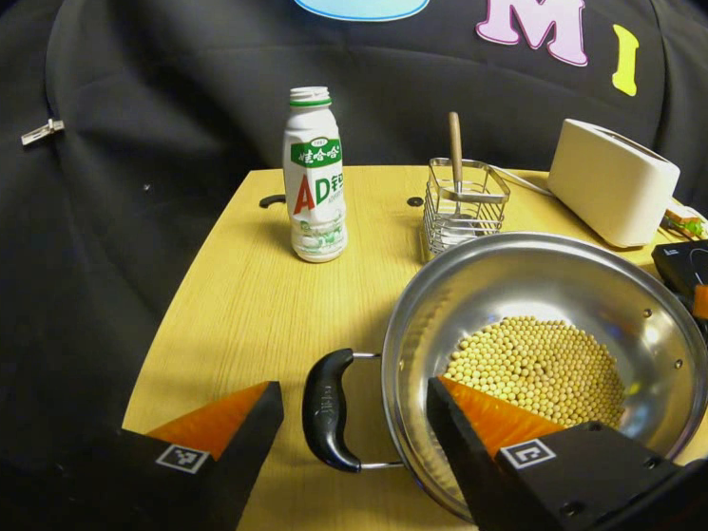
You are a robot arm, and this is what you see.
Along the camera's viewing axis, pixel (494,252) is 23.1 centimetres out.
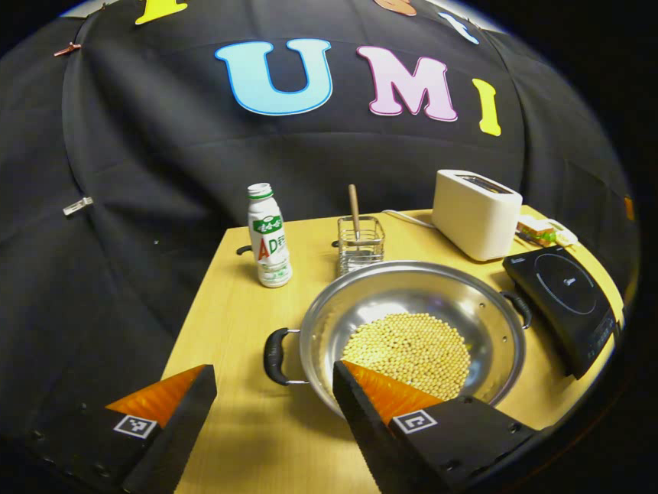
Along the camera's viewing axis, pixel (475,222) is 45.1 centimetres out.
